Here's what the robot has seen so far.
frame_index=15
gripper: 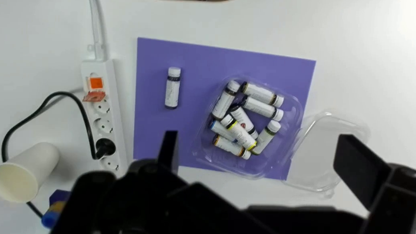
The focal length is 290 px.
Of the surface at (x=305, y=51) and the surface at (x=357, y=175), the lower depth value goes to the surface at (x=357, y=175).
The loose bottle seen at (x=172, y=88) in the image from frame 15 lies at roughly 537 mm from the camera.
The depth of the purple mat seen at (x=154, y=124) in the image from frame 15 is 591 mm.
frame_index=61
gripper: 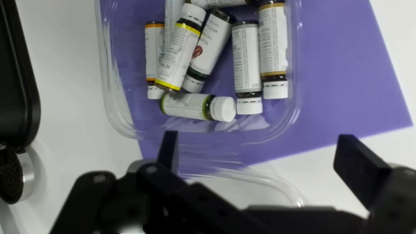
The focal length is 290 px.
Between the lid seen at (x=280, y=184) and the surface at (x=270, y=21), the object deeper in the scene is the lid seen at (x=280, y=184).
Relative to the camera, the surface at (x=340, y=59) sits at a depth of 232 mm.
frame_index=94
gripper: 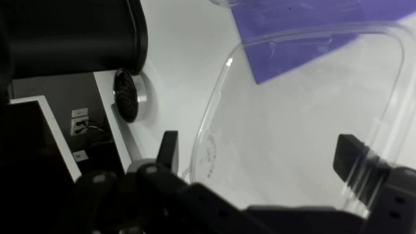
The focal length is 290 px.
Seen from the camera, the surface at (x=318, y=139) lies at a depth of 269 mm.
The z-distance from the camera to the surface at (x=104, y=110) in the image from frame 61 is 369 mm.
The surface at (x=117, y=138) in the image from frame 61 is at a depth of 363 mm.
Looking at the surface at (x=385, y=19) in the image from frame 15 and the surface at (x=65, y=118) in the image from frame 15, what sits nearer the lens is the surface at (x=385, y=19) in the image from frame 15.
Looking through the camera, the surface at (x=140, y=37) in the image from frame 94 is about 447 mm away.
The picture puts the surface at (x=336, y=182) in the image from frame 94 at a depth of 265 mm.
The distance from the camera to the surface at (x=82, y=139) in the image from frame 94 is 2063 mm.
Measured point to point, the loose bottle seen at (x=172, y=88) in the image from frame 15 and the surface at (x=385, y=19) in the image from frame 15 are 387 mm apart.
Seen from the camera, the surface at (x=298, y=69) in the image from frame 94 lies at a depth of 269 mm.
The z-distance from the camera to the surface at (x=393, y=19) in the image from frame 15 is 501 mm.
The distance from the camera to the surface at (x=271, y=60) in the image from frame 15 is 533 mm.
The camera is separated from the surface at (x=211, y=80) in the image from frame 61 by 285 mm.
